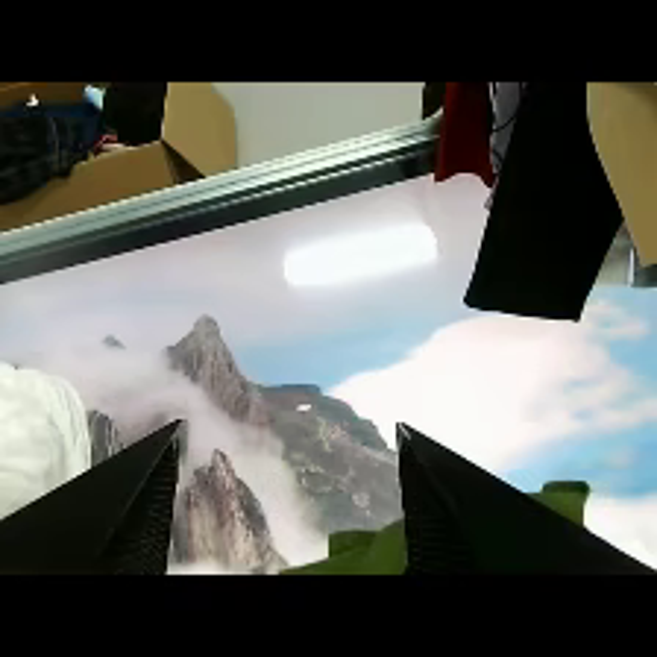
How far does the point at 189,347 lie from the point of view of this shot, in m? The point at 189,347 sits about 0.835 m away.
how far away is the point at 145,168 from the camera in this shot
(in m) Roughly 1.207 m.
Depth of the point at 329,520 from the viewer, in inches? It's roughly 24.8 in from the lens.
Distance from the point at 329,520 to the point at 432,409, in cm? About 15.9 cm.
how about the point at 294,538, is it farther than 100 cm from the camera no
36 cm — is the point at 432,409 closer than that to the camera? no
